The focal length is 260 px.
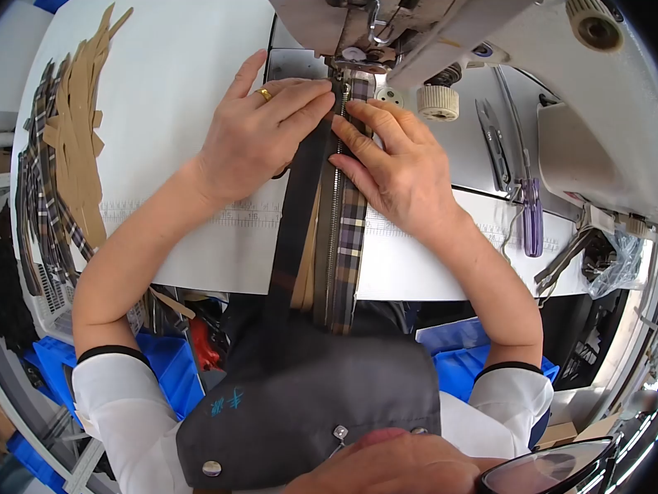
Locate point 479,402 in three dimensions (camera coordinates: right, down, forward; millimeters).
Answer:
(170, 169, 207)

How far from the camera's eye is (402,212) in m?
0.19

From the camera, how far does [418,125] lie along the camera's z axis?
0.18 metres

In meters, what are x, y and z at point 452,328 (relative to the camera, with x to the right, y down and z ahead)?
(0.337, 0.217, 0.609)

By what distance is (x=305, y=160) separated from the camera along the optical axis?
17.4 centimetres

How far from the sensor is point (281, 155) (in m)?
0.15

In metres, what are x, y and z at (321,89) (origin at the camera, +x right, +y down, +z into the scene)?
(-0.004, -0.121, 0.169)

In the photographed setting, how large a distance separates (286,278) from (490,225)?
22.9 cm

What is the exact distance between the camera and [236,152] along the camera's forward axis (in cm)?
14.6

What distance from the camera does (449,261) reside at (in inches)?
8.26

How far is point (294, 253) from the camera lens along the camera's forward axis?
19.0 centimetres

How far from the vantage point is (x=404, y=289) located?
25.8 centimetres

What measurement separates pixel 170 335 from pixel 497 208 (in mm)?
687

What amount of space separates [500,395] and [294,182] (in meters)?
0.29

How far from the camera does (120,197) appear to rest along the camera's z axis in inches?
7.85
